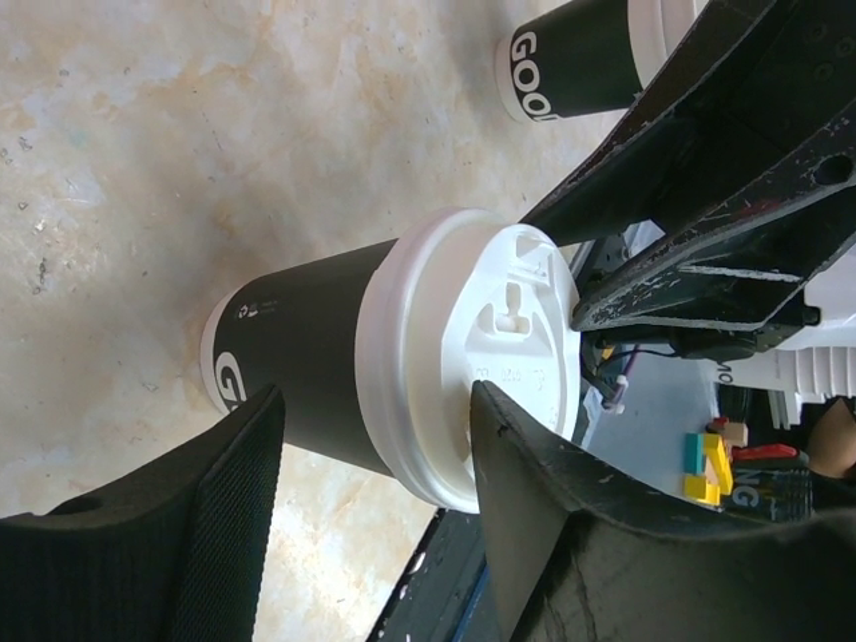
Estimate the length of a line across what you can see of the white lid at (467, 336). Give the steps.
Physical span ~ 8.1 cm
Edges: (467, 210), (467, 511)
Span in the image = 511 - 210 = 301 px
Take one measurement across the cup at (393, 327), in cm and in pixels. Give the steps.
Physical span ~ 11.5 cm
Edges: (268, 274), (577, 405)
Span in the image = sqrt((577 - 268)**2 + (405 - 274)**2) = 336 px
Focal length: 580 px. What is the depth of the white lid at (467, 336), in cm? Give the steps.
Depth = focal length * physical span / span in the image = 580 * 8.1 / 301 = 15.6 cm
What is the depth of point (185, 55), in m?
0.220
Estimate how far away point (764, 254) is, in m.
0.190
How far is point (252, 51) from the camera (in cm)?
24.4
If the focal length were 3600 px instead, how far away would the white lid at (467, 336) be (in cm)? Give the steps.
Depth = focal length * physical span / span in the image = 3600 * 8.1 / 301 = 96.9 cm
